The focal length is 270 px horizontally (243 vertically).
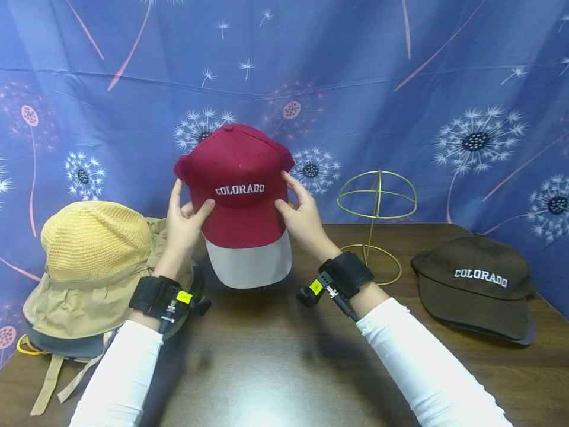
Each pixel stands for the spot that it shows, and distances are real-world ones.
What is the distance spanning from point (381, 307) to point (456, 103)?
0.58 meters

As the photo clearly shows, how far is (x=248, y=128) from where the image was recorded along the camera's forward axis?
0.43 metres

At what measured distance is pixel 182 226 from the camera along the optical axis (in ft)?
1.38

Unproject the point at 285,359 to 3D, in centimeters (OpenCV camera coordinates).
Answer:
(0.0, 27.4, 47.0)

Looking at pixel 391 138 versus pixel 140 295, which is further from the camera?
pixel 391 138

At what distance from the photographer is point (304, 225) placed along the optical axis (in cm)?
42.7

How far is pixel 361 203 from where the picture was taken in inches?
32.34

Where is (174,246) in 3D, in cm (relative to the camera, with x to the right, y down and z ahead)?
(-17.0, 5.6, 40.6)

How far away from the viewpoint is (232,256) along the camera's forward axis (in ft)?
1.80

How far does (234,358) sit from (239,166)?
0.36 m

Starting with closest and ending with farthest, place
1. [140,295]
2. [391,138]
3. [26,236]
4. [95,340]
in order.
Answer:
[140,295] < [95,340] < [26,236] < [391,138]

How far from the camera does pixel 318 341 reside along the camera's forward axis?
0.51m

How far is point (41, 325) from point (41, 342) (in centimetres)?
5.0

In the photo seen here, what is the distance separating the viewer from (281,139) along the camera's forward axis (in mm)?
677

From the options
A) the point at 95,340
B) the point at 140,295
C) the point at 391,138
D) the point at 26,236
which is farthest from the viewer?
the point at 391,138

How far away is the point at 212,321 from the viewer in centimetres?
53.1

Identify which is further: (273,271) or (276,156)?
(273,271)

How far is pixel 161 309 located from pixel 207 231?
15.5 cm

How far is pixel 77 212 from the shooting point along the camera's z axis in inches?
16.15

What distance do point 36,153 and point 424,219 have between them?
38.56 inches

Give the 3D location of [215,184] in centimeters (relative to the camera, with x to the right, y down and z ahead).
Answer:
(-10.9, -5.1, 42.2)

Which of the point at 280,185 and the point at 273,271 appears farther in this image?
the point at 273,271

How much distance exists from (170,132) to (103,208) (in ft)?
0.96
